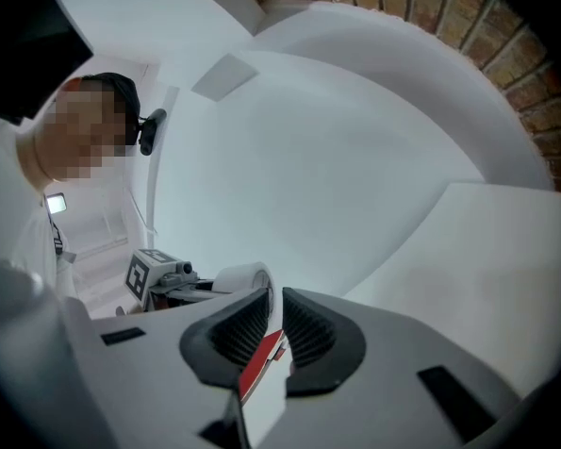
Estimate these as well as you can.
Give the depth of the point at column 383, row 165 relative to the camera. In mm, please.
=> About 334 mm.
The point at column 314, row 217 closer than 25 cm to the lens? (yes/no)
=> no
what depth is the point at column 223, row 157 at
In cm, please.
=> Its depth is about 55.8 cm.
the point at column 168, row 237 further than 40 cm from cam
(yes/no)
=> yes
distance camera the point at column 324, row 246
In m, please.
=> That's 0.471 m.
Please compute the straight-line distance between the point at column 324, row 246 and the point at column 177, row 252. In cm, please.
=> roughly 112.2 cm
